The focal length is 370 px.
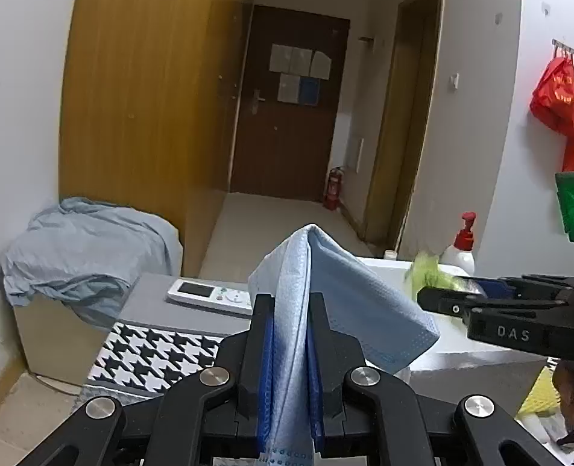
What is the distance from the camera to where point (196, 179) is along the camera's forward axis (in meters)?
1.637

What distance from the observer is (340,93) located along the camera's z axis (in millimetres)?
3757

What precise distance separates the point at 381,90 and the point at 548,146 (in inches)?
71.88

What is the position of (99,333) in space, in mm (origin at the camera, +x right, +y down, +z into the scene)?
(-590, 325, 1038)

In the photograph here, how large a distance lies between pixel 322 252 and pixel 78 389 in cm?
140.2

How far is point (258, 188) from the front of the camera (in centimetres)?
406.2

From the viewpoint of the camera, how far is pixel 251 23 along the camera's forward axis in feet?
11.267

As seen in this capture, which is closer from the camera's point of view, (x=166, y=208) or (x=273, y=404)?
(x=273, y=404)

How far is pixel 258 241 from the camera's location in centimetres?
286.1

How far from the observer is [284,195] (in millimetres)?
4114

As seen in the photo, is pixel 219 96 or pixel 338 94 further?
pixel 338 94

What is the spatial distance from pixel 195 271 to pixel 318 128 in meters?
2.474

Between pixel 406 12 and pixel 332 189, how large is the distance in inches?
79.20

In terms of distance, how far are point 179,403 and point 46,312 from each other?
3.984 ft

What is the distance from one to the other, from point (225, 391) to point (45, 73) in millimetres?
1477

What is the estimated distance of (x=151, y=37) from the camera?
120.6 cm

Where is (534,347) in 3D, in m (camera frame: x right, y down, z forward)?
(0.135, 0.065, 0.164)

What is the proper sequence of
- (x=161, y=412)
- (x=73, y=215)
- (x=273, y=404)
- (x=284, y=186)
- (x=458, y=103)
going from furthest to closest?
(x=284, y=186), (x=458, y=103), (x=73, y=215), (x=273, y=404), (x=161, y=412)

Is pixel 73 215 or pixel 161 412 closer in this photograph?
pixel 161 412

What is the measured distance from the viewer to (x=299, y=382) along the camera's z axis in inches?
3.59

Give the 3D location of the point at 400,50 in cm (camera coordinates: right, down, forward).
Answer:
(90.4, -143.4, 258.2)

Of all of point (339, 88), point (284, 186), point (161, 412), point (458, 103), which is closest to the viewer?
point (161, 412)

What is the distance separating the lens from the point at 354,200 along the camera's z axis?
346.2 cm
